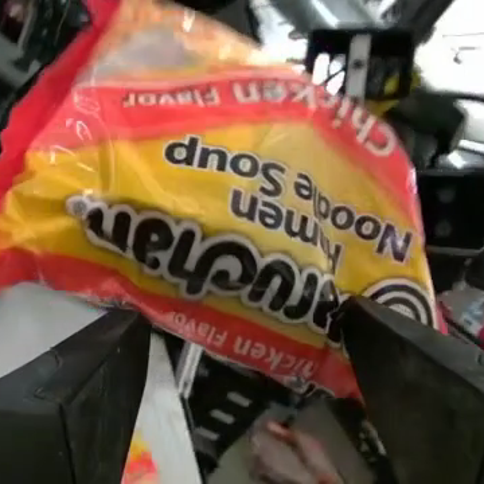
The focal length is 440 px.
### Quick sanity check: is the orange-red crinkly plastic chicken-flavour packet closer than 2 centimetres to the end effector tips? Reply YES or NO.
NO.

